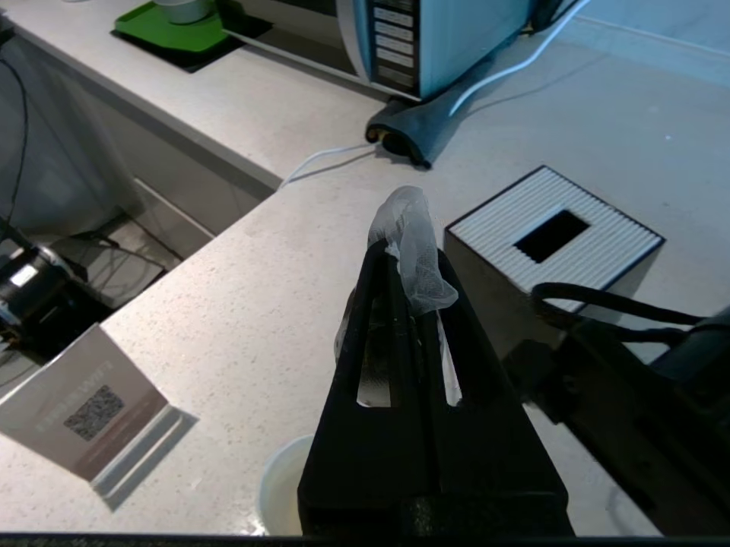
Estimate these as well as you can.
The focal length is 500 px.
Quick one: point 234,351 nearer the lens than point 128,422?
Nope
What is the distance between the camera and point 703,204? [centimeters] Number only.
63.1
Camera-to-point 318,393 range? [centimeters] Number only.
51.2
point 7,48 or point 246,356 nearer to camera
point 246,356
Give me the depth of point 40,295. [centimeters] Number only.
120.2
